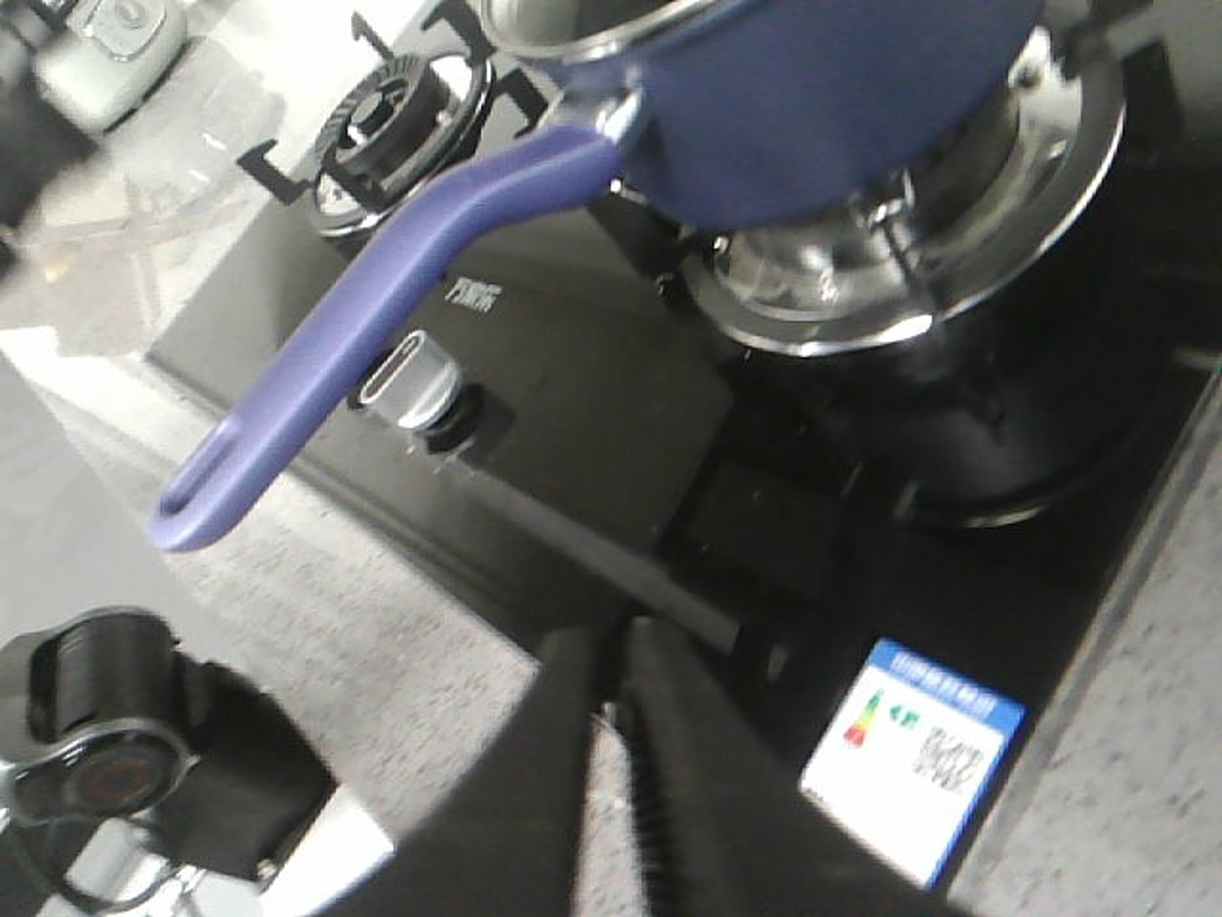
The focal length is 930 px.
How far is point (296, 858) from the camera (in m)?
0.415
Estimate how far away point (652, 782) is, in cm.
9.0
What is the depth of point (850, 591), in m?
0.299
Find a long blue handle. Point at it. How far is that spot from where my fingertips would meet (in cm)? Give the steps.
Where the fingertips would meet: at (623, 692), depth ~ 11.7 cm
Long blue handle: at (384, 308), depth ~ 26.1 cm
Ahead = object depth - fingertip depth = 26.1 - 11.7 = 14.4 cm
Right of the fingertips ~ -6.6 cm
Down from the fingertips ~ -6.8 cm
Total distance = sqrt(ahead**2 + right**2 + down**2) = sqrt(14.4**2 + (-6.6)**2 + (-6.8)**2) = 17.2 cm
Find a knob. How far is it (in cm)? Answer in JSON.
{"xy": [411, 383], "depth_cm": 45.3}
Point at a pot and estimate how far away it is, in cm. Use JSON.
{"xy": [821, 98], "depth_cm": 26.7}
